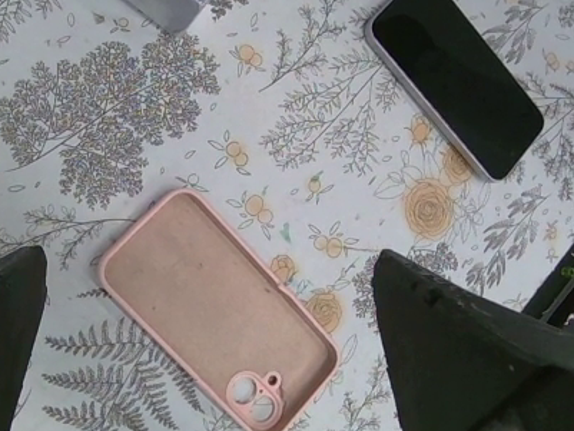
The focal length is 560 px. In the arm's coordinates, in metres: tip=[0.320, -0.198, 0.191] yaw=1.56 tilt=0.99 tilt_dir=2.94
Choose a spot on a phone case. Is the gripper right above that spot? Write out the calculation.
Phone case: at (179, 272)
Spot straight below the gripper: (119, 249)
Error right in the image ≈ 0.036 m
Error up in the image ≈ -0.014 m
Image right, in the arm's axes = (cos(yaw), sin(yaw)) = (cos(1.56), sin(1.56)) = (0.011, 1.000)
Image up, in the arm's axes = (-sin(yaw), cos(yaw)) = (-1.000, 0.011)
Move = error right × image right + error up × image up = 0.036 × (0.011, 1.000) + (-0.014) × (-1.000, 0.011) = (0.014, 0.036) m
Goal = tip + move = (0.320, -0.198) + (0.014, 0.036) = (0.334, -0.162) m
Length of the move = √(0.014² + 0.036²) = 0.039 m
Lined up (within 0.02 m)? 0.039 ≥ 0.02, so no
